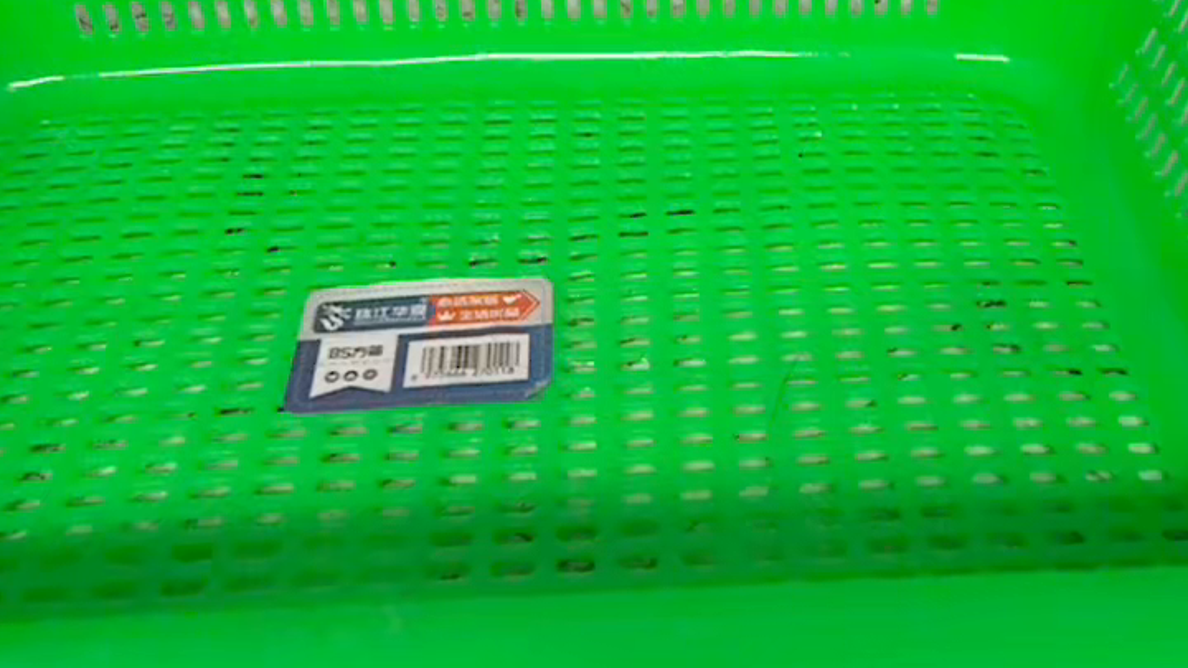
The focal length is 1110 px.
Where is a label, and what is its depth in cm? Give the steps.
Pixel: (413, 343)
Edge pixels: (296, 351), (551, 336)
Size in pixels = √((551 − 296)² + (351 − 336)²) = 255 px
Real size ≈ 5.6 cm
Depth = focal length × real size / size in pixels = 1110 × 5.6 / 255 = 24.4 cm
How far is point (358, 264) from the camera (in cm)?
26.3
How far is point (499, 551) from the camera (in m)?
0.213
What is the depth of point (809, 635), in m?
0.099
